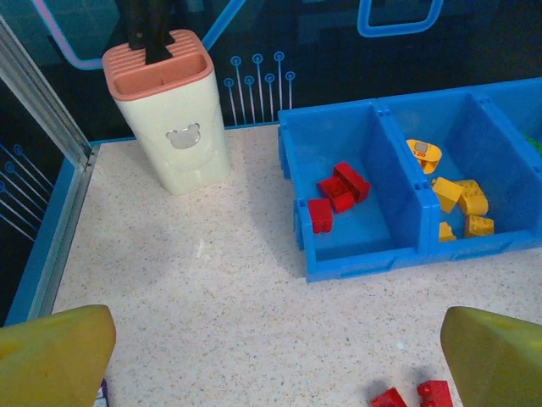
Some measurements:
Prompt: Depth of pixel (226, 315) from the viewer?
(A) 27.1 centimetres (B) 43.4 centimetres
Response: B

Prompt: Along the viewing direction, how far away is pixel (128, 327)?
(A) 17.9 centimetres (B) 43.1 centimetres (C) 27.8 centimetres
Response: B

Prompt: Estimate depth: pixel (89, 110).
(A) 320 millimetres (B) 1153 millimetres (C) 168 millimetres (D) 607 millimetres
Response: D

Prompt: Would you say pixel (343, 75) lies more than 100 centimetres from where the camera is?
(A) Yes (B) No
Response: B

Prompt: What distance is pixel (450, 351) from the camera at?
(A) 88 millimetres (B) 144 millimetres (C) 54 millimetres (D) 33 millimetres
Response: A

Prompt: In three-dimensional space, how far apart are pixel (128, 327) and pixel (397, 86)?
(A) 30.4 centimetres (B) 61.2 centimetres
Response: B

